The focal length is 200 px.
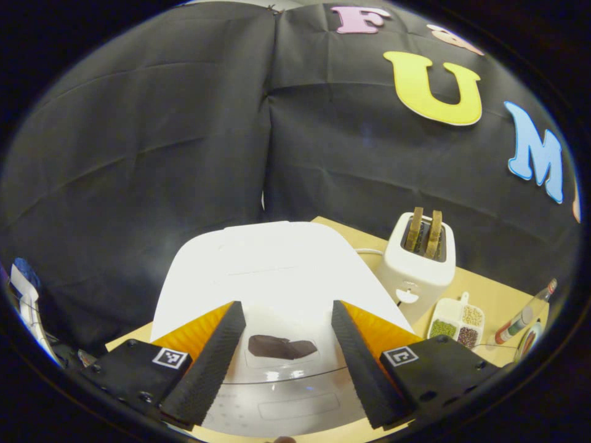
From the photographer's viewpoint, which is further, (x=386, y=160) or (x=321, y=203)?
(x=321, y=203)

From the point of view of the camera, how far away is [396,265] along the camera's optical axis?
0.963 ft

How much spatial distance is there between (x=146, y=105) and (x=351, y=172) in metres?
0.77

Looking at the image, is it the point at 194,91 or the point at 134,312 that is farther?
the point at 134,312

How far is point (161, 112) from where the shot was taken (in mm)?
446

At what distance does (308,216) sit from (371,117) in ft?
1.76

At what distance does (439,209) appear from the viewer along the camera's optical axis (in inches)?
20.52

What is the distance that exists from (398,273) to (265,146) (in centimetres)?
74.2

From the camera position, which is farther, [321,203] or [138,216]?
[321,203]

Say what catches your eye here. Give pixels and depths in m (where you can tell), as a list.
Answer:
- dark button (282, 347)
- white rice cooker (265, 264)
- white toaster (418, 264): 0.285 m

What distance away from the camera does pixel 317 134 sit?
26.22 inches

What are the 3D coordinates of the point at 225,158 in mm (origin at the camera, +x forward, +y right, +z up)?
(685, -268, 278)

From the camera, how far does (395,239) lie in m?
0.36

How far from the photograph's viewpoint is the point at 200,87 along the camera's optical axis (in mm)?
487

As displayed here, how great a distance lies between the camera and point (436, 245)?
11.97 inches

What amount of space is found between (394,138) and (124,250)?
40.88 inches

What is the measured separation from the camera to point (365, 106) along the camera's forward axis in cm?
52.0

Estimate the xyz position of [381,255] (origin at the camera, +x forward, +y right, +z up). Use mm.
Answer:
(572, 273, -119)
